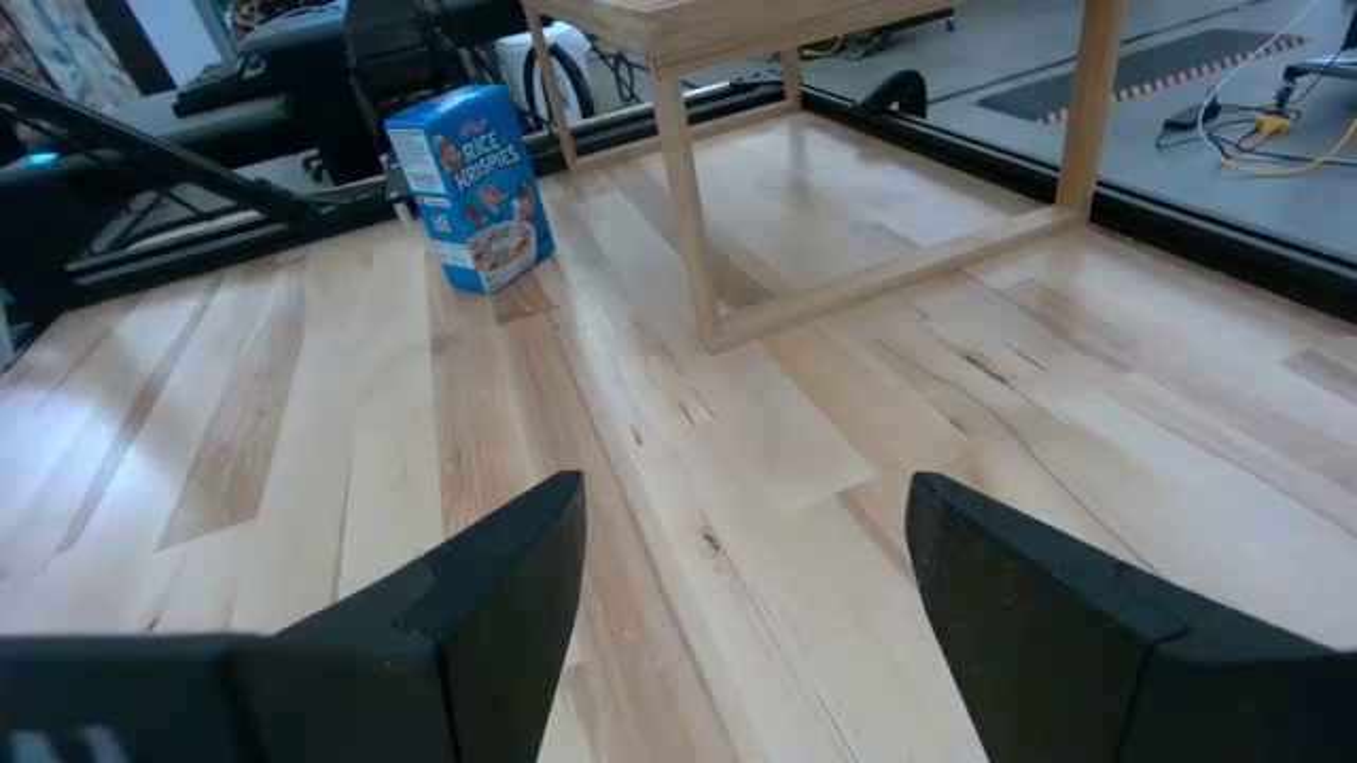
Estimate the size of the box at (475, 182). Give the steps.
Actual span ≈ 12.8 cm
Edges: (441, 97), (513, 278)
Span in pixels = √((513 - 441)² + (278 - 97)²) = 195 px
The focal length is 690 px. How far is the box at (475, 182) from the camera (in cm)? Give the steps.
Distance from the camera = focal length · actual span / span in pixels = 690 · 12.8 / 195 = 45.3 cm
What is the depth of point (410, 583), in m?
0.07
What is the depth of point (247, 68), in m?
1.03
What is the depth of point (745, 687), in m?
0.22
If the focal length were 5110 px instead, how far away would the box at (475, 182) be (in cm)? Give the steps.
Distance from the camera = focal length · actual span / span in pixels = 5110 · 12.8 / 195 = 335.4 cm
